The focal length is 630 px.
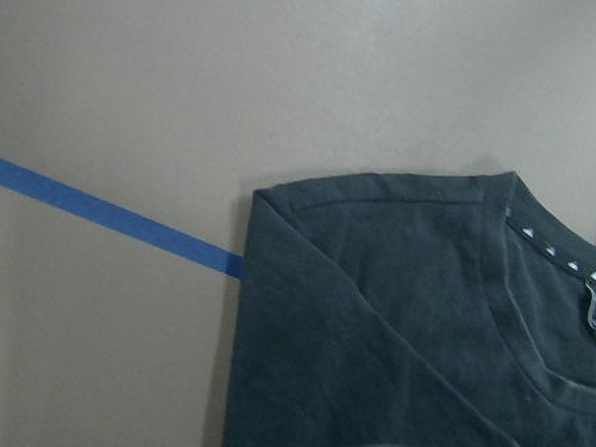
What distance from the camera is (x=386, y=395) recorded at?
31.6 centimetres

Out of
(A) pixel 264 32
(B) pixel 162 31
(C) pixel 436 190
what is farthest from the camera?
(C) pixel 436 190

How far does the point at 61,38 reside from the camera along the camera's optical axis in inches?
10.36

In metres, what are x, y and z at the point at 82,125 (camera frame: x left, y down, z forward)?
(0.091, -0.041, 0.265)

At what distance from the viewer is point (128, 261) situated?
26.9cm

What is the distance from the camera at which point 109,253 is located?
0.874ft

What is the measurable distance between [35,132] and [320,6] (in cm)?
15.5

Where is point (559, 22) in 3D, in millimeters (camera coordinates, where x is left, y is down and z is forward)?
(-169, -130, 398)

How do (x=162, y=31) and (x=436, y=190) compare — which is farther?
(x=436, y=190)

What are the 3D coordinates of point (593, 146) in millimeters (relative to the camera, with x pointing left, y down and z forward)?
(-192, -50, 402)

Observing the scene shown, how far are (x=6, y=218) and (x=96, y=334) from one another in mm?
59

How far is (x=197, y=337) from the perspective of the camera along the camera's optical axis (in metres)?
0.280

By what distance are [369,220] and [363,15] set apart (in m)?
0.111

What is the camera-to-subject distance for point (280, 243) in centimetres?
29.5

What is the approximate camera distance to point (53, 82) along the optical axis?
261mm

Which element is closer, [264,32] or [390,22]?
[264,32]

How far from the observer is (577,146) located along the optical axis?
15.59 inches

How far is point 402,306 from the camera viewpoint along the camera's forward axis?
12.76 inches

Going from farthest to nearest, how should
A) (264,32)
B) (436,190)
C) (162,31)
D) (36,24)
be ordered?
1. (436,190)
2. (264,32)
3. (162,31)
4. (36,24)

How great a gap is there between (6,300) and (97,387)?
0.050 metres

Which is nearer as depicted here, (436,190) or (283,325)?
(283,325)

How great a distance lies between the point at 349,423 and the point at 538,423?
0.126 metres

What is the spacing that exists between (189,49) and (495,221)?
0.638ft
